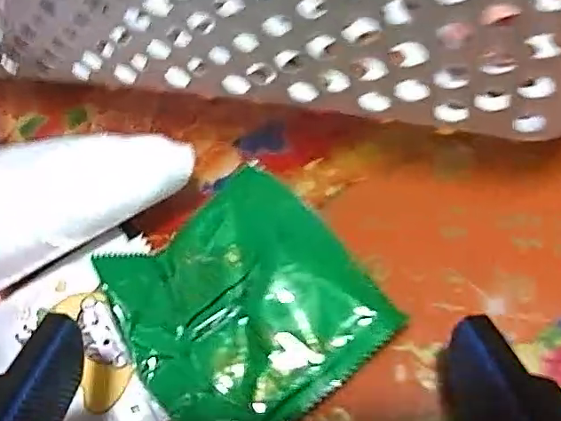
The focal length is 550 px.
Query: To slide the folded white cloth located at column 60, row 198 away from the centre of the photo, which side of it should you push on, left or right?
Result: Right
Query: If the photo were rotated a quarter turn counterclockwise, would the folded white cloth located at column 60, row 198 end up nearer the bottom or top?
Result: Bottom
